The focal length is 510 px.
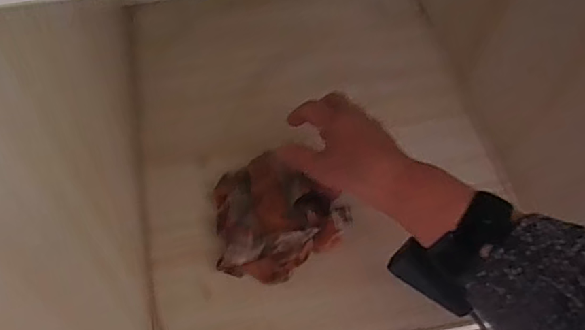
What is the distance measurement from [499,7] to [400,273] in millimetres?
327

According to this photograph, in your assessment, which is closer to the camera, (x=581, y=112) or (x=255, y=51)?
(x=581, y=112)

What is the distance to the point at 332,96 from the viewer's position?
1.598 ft

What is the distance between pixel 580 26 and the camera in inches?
20.14

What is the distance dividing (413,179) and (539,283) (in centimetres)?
10.8

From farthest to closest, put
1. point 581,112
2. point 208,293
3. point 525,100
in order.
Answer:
point 525,100 > point 581,112 > point 208,293

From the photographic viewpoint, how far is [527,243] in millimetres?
349

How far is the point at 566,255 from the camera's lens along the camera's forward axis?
13.24 inches

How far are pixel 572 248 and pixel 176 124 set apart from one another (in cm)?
41.7

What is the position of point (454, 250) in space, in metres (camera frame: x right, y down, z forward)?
(0.114, 0.061, 0.374)

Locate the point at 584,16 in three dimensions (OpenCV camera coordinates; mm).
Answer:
(262, -133, 504)

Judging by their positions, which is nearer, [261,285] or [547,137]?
[261,285]

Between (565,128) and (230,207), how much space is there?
353 millimetres

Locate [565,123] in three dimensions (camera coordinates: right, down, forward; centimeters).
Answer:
(27.6, -4.1, 55.7)

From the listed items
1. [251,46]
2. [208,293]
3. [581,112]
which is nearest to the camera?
[208,293]

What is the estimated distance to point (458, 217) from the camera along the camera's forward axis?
0.371m

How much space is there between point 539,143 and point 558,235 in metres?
0.270

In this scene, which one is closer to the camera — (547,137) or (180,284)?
(180,284)

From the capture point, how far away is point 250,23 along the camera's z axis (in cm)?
70.6

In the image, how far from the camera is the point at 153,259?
0.486m

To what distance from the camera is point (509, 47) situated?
590mm

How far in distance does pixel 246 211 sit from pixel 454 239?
202 millimetres

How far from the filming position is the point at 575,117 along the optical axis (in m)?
0.544
